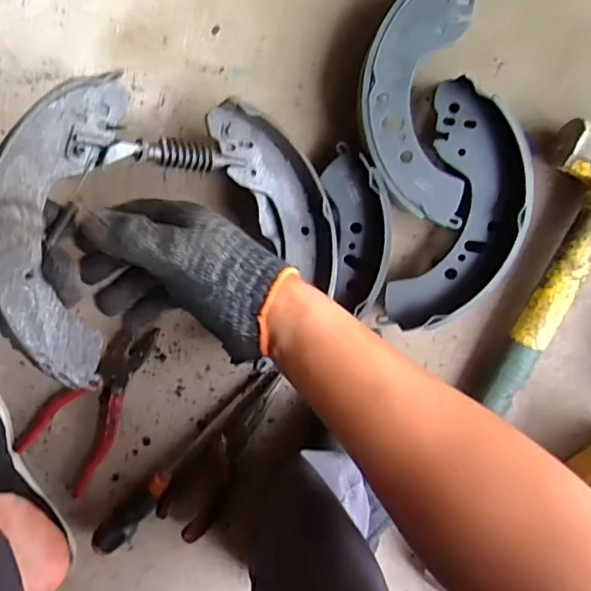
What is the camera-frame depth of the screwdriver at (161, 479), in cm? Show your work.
Edge pixels: (267, 371), (96, 552)
Actual size across the view ≈ 24.4 cm
Apparent size = √((267 − 96)² + (552 − 371)²) = 249 px
Focal length ≈ 530 px
Depth = focal length × actual size / apparent size = 530 × 24.4 / 249 = 51.9 cm
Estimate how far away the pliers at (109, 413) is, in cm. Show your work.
Edge pixels: (156, 327), (75, 497)
Actual size across the view ≈ 18.7 cm
Apparent size = √((156 − 75)² + (497 − 327)²) = 188 px
Depth = focal length × actual size / apparent size = 530 × 18.7 / 188 = 52.7 cm
